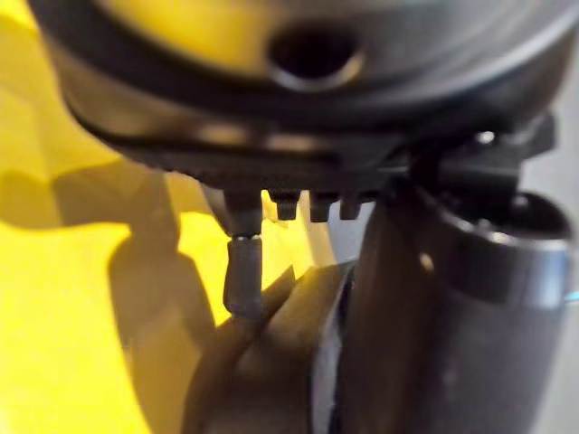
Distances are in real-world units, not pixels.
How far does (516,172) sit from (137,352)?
117 millimetres

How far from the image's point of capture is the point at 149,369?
3.79 inches

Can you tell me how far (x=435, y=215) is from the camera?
1.82 inches

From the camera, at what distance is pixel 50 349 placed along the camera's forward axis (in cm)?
7.0

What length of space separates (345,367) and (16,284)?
86 mm

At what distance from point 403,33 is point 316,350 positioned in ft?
0.37

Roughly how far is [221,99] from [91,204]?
72 mm

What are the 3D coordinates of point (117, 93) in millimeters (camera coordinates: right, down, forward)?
(-30, -23, 45)

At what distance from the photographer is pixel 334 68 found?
0.04m

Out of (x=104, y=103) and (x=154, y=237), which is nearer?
(x=104, y=103)

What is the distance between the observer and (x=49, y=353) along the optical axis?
7.0cm

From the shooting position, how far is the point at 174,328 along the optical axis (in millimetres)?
109

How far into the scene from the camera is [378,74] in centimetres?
4.3

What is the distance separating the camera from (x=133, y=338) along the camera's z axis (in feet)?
0.30

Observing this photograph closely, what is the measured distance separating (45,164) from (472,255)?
109mm

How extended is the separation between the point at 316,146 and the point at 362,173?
20mm

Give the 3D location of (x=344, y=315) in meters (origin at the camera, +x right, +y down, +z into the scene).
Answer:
(0.026, 0.050, 0.160)

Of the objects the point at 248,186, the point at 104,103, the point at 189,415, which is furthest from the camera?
the point at 189,415

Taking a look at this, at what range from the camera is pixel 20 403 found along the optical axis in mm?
62

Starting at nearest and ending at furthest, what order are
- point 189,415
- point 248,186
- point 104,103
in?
point 104,103
point 248,186
point 189,415

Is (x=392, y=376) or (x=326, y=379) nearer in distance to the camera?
(x=392, y=376)

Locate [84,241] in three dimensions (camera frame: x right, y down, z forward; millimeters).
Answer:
(-67, 3, 84)

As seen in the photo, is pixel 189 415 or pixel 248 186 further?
pixel 189 415
